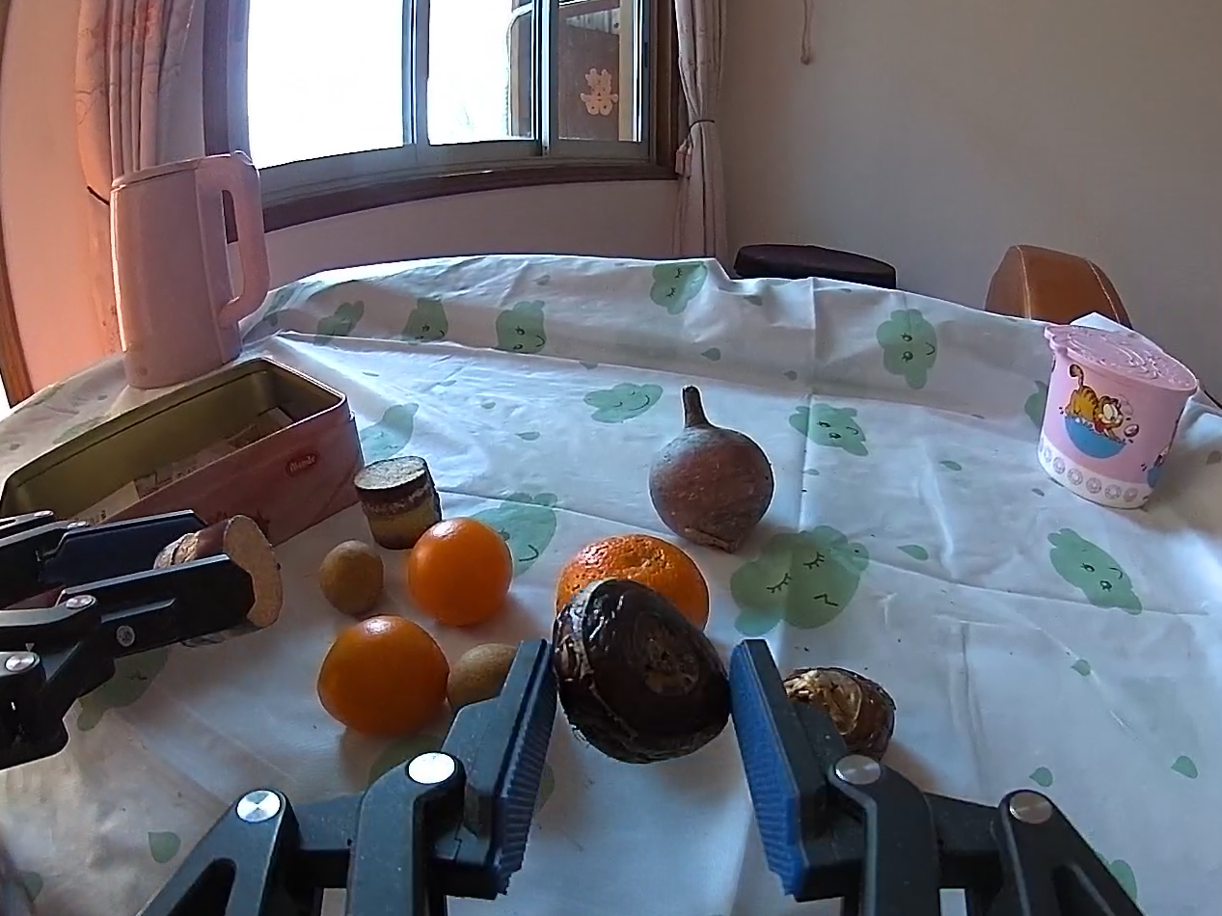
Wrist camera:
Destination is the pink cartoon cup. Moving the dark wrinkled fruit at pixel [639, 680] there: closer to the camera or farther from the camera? farther
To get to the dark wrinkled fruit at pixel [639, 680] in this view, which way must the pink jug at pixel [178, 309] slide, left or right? right
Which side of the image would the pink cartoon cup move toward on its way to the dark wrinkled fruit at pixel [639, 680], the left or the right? left
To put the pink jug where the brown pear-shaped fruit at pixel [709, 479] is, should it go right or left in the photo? right
